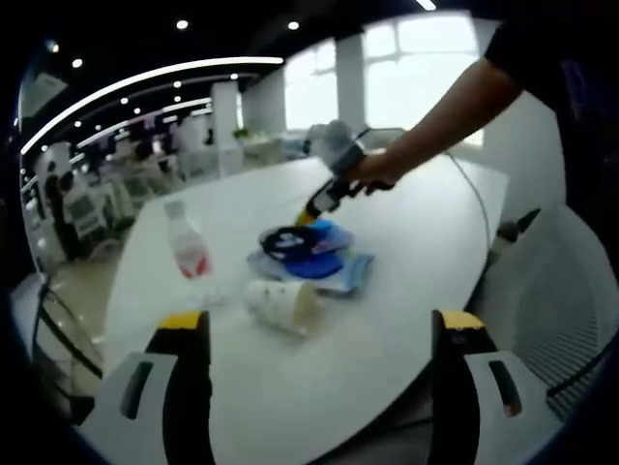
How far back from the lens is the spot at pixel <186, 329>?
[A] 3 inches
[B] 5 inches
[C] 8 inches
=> A
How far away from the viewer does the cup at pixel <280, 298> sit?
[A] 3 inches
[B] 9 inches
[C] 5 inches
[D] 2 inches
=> B
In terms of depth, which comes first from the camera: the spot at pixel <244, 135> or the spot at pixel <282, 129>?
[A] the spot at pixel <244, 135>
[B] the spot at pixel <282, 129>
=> A
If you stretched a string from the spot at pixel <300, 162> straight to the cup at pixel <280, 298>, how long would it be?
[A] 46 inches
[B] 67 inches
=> A
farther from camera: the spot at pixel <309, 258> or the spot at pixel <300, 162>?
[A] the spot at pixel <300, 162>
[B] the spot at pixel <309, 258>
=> A
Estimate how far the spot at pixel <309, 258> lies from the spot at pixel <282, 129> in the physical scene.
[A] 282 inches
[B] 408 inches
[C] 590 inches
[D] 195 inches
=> D
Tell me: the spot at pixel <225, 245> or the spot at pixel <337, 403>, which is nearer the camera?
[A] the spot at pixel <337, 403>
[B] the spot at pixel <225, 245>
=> A
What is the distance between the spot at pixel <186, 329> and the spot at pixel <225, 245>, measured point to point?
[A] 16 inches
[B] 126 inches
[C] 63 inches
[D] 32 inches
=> A
